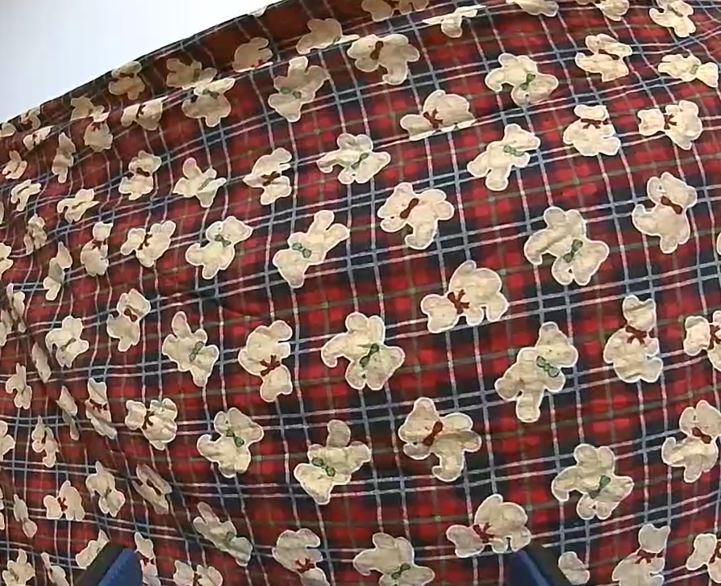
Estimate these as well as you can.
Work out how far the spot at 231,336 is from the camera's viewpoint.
The depth is 49.7cm.
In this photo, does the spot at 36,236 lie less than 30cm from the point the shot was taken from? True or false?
false
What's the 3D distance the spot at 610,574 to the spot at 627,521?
Around 5.6cm.
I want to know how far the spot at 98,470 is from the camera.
56.4cm.
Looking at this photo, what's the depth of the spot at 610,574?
The depth is 36.9cm.
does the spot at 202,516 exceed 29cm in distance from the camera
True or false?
true
